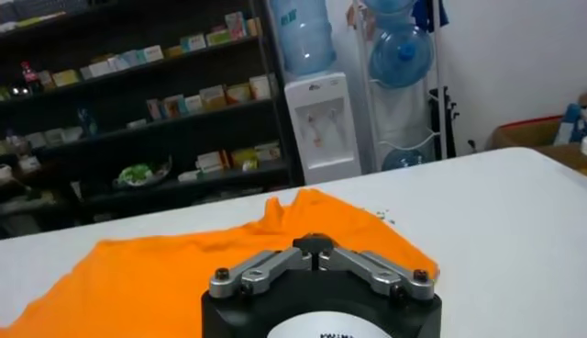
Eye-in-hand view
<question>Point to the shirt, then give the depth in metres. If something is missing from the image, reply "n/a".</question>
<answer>(x=164, y=270), 0.44 m</answer>
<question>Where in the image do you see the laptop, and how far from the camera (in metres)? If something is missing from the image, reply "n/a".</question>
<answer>n/a</answer>
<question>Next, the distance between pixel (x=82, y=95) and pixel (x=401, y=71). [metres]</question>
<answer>1.95 m</answer>
